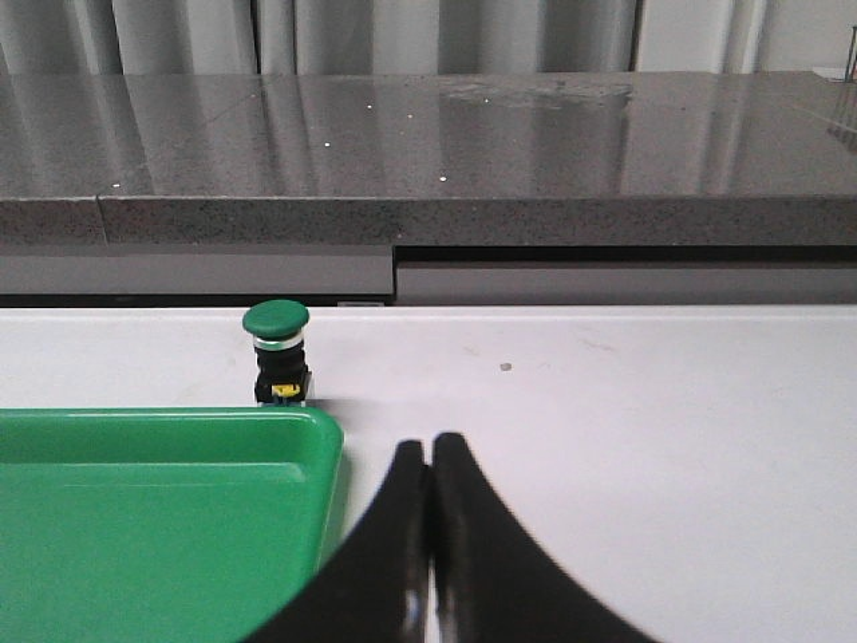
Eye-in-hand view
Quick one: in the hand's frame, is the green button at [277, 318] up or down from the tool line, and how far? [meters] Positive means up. -0.070
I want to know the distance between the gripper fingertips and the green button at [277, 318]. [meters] 0.283
